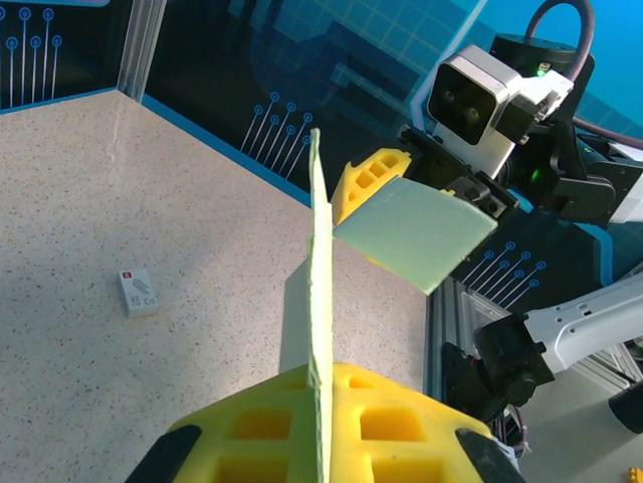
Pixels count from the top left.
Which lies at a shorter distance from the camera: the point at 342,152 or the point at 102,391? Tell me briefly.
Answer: The point at 102,391, it seems.
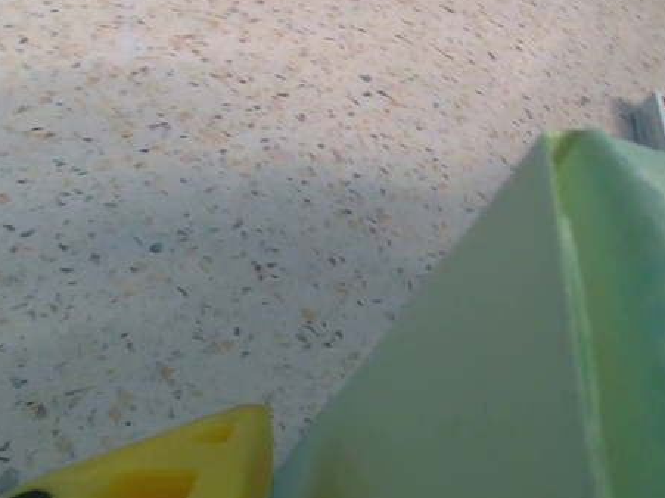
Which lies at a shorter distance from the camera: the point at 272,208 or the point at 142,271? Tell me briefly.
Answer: The point at 142,271, it seems.
